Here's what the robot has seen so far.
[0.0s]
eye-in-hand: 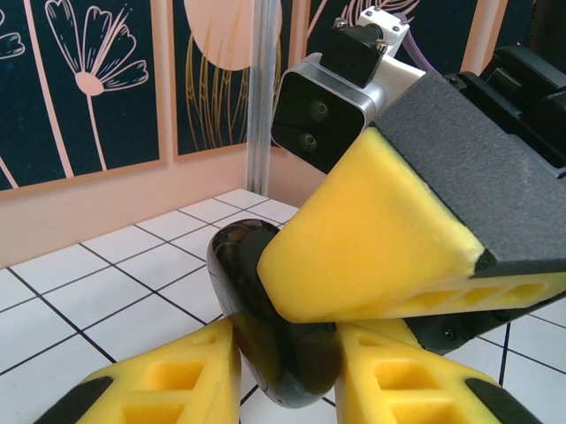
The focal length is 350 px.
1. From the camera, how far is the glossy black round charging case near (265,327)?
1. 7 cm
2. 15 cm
1
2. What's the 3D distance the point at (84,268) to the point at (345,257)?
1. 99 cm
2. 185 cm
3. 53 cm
3
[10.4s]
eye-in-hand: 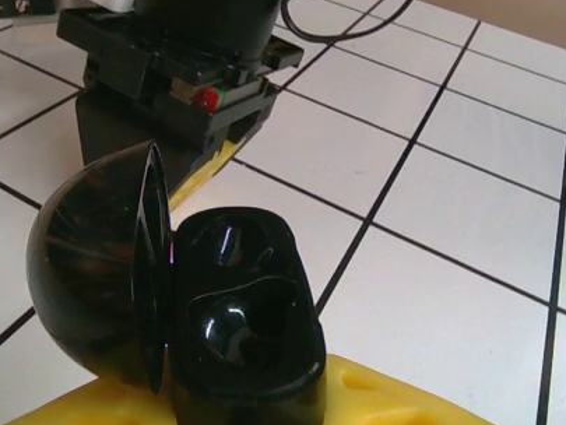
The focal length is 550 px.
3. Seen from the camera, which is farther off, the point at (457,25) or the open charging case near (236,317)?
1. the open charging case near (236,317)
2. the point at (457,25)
2
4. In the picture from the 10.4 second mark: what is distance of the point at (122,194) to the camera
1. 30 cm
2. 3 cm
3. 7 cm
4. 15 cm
3
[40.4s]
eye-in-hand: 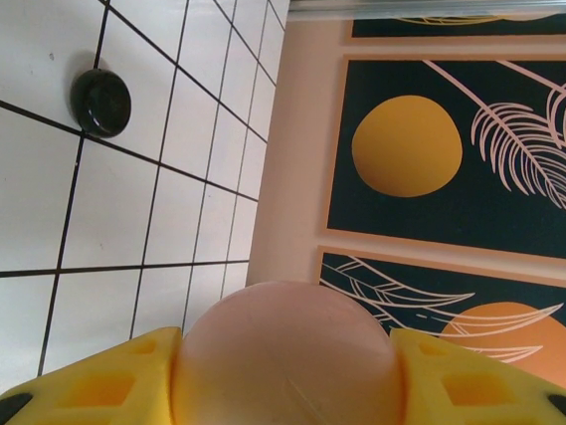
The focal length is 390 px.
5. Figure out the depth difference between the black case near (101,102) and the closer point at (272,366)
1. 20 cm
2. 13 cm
1
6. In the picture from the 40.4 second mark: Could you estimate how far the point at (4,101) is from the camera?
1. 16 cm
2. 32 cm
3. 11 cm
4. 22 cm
4
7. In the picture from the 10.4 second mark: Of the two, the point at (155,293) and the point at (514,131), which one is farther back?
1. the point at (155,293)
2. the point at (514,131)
2
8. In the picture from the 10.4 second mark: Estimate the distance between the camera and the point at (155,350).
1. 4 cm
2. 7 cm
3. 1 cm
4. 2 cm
2
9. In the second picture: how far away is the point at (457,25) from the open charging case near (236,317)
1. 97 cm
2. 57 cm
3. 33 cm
2
